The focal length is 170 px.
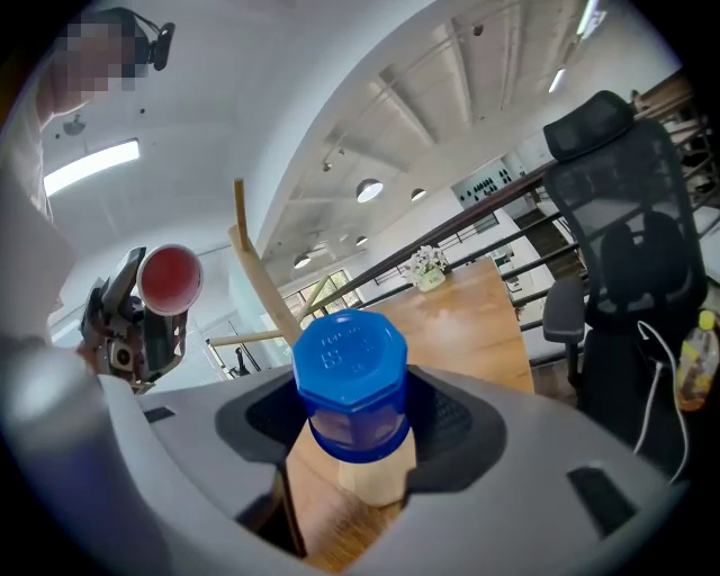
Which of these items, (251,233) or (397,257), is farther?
(251,233)

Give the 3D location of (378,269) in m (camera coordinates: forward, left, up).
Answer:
(1.206, -0.119, 0.108)

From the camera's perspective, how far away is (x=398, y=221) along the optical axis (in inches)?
260.19

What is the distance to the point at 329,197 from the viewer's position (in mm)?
4561

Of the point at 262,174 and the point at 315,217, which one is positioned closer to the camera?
the point at 262,174

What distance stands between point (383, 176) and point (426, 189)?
2017 millimetres

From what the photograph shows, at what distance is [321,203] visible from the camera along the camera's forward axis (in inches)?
182.53

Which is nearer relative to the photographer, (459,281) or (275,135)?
(459,281)

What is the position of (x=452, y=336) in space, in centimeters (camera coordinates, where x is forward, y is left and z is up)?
(34.0, -20.0, -11.6)

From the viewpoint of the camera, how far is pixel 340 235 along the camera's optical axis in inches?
253.31

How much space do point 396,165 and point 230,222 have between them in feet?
16.763

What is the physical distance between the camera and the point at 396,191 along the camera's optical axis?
582.1 cm

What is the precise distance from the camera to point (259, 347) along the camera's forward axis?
137.11 inches

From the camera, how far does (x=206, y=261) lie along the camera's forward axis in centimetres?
190.5

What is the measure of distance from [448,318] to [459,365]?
186 millimetres

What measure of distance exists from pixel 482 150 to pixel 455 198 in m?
2.031

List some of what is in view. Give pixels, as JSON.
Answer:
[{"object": "blue cup", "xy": [349, 377]}]

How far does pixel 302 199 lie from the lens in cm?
388.9
